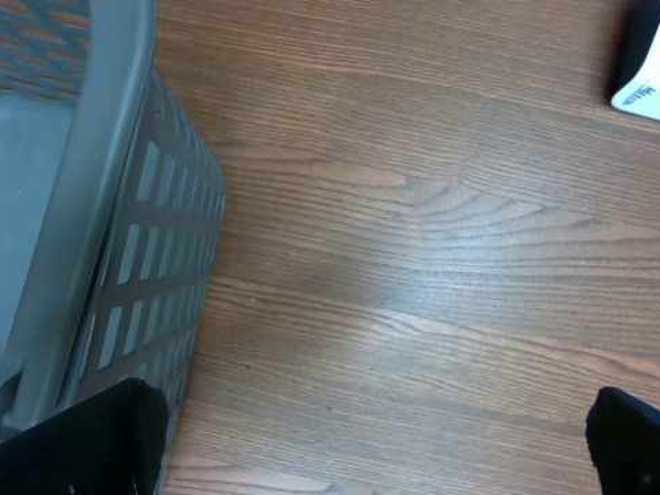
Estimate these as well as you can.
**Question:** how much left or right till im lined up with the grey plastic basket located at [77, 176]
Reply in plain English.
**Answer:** Centering the tool tip on the grey plastic basket located at [77, 176] calls for a sideways translation of 76 mm to the left.

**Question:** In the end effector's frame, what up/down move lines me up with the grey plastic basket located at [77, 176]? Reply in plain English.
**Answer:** The TCP, moving up or down in the tool frame to center on the grey plastic basket located at [77, 176], needs to go 38 mm up.

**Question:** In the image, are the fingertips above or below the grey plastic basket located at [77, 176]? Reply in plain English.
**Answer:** The fingertips appear below the grey plastic basket located at [77, 176] in the image.

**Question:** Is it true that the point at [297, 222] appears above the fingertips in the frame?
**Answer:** Yes.

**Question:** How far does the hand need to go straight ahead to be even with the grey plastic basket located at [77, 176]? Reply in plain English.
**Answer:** The approach depth from the fingertips to the grey plastic basket located at [77, 176] is about 41 mm.

